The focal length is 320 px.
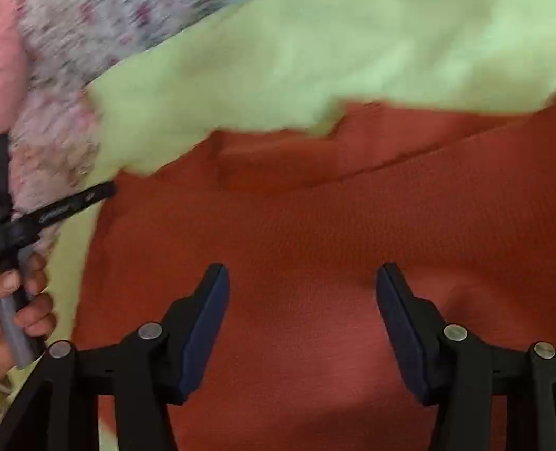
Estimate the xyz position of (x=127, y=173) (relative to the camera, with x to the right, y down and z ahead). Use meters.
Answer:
(-0.170, -0.054, 0.334)

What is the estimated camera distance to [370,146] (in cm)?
17.7

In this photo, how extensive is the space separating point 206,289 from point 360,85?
17.0cm

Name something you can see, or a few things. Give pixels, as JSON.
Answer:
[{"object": "rust-orange knit sweater", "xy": [384, 218]}]

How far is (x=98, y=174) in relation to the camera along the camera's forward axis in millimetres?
508

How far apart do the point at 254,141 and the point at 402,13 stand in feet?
0.477

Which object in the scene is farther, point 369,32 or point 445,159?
point 369,32

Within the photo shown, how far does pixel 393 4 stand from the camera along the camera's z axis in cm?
16.5

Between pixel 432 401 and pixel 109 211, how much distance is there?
340 millimetres

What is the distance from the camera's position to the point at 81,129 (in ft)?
1.736

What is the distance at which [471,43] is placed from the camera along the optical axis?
143mm

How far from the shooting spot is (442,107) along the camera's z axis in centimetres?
16.7

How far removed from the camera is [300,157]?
212 mm

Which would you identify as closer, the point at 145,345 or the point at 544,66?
the point at 145,345

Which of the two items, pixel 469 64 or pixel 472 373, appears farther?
pixel 469 64

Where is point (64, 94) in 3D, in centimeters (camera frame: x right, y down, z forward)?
(-45.1, -25.3, 52.8)

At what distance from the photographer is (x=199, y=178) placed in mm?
281

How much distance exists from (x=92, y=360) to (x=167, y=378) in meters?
0.024
